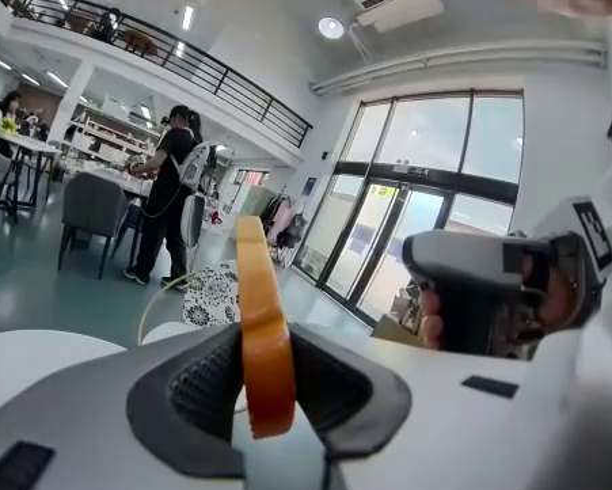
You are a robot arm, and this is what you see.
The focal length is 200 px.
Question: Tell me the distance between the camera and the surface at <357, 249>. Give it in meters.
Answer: 3.8 m

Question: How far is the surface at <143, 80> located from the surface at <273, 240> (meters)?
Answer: 4.2 m

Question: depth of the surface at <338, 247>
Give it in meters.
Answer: 4.1 m

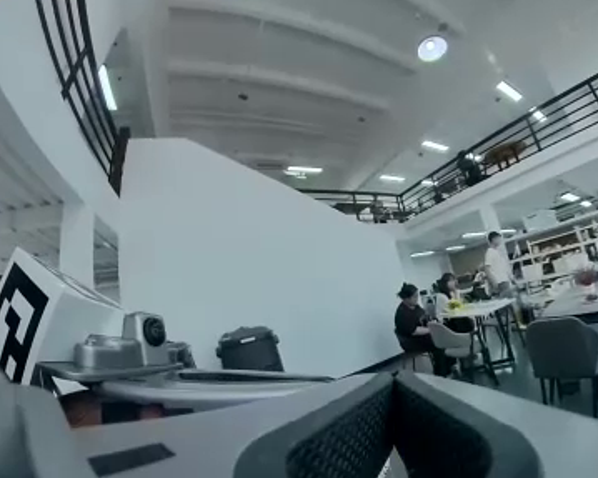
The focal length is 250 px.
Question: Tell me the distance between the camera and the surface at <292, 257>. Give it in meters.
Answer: 3.4 m

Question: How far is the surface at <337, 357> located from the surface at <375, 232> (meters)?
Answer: 2.1 m

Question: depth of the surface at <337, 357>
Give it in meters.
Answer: 3.1 m

